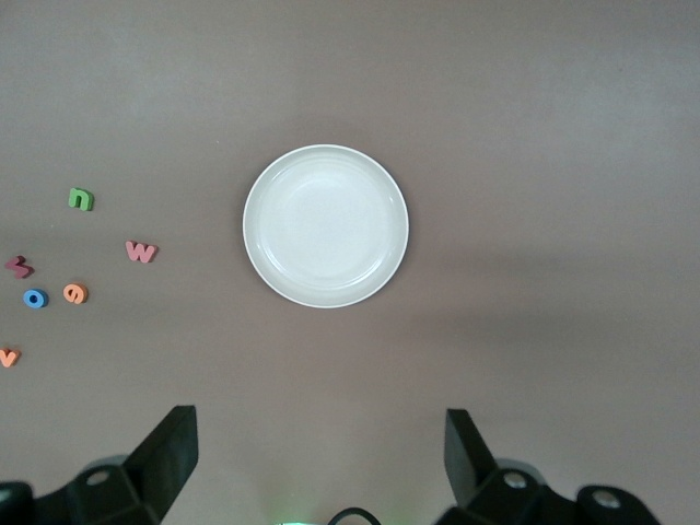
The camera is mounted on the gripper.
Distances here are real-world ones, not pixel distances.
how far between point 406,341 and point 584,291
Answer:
9.6 inches or so.
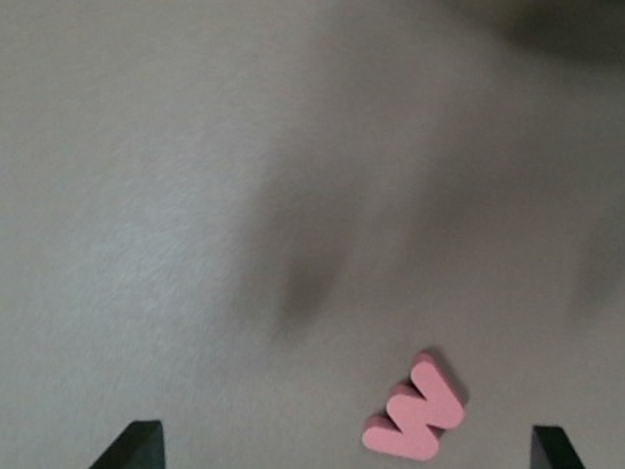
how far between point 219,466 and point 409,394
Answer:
2.8 inches or so.
